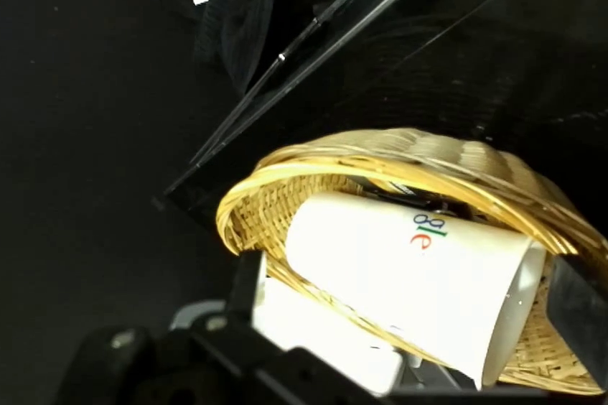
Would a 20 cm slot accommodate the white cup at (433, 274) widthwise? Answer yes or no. Yes
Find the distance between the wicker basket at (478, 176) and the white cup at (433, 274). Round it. 5 cm
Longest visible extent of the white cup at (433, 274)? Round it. 14 cm
